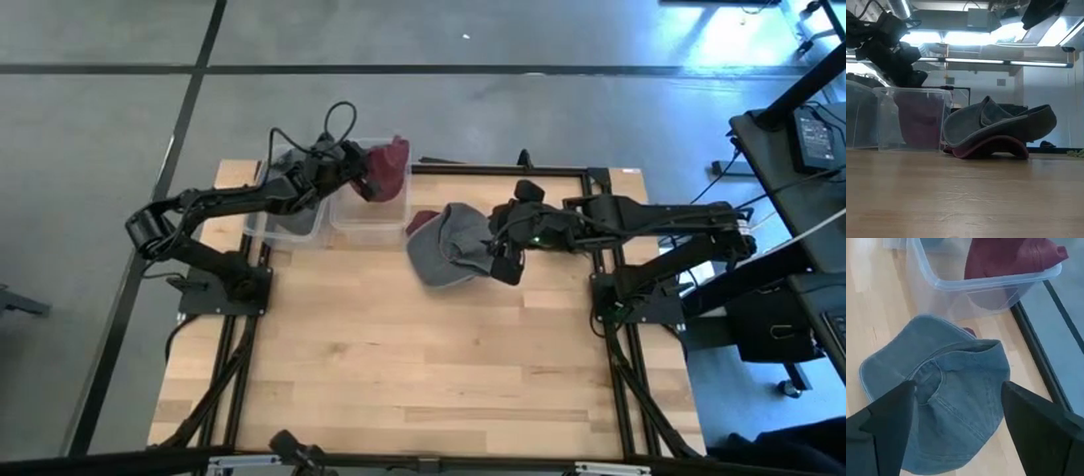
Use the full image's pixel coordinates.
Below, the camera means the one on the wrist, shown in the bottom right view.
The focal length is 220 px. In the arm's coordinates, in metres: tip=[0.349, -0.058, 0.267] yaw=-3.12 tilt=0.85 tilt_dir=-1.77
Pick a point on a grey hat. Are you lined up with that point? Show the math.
Grey hat: at (940, 404)
Where the gripper would land if it went straight down: (906, 441)
Offset right in the picture ≈ 0.041 m
Offset up in the picture ≈ 0.048 m
Picture right, in the arm's axes = (cos(yaw), sin(yaw)) = (cos(-3.12), sin(-3.12)) = (-1.000, -0.022)
Picture up, in the arm's axes = (-sin(yaw), cos(yaw)) = (0.022, -1.000)
Move = offset right × picture right + offset up × picture up = 0.041 × (-1.000, -0.022) + 0.048 × (0.022, -1.000) = (-0.040, -0.049) m
Goal = tip + move = (0.349, -0.058) + (-0.040, -0.049) = (0.309, -0.107) m
Length of the move = √((-0.040)² + (-0.049)²) = 0.063 m
Lined up (within 0.02 m)? 0.063 ≥ 0.02, so no
